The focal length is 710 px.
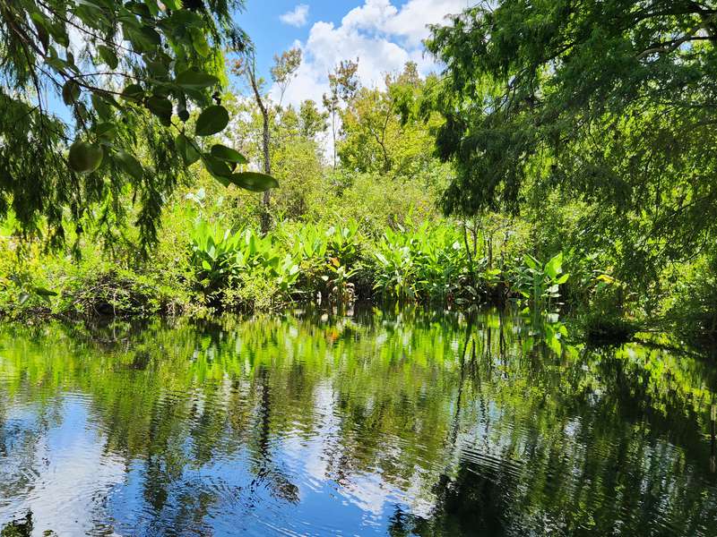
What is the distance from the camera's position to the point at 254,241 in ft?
52.5

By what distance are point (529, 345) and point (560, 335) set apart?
1.81 metres

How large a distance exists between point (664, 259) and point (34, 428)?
753cm

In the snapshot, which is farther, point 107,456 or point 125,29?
point 107,456

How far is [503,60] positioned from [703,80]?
2.81 meters

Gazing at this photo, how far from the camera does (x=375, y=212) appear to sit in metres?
24.0

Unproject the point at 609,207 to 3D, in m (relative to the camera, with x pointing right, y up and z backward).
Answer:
(3.10, 0.76, -9.04)

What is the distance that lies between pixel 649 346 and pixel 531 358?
3066mm

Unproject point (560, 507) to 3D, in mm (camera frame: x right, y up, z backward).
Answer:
(1178, -1405, -4257)

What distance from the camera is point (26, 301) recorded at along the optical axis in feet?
5.41

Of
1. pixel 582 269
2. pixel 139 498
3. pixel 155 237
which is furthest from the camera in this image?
pixel 582 269

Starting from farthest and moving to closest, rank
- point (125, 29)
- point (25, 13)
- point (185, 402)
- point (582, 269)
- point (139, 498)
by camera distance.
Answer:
point (582, 269), point (185, 402), point (139, 498), point (25, 13), point (125, 29)

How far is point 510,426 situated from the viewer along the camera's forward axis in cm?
611

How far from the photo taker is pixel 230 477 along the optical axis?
14.7 ft

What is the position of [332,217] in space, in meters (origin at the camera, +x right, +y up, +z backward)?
(-0.87, 1.72, -23.70)

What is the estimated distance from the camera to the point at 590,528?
4.00 m

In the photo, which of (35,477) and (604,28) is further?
(604,28)

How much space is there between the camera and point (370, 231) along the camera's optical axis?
2313cm

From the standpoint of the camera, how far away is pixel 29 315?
41.3 ft

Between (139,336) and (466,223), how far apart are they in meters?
11.2

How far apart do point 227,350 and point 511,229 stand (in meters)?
11.5

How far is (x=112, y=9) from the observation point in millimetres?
983
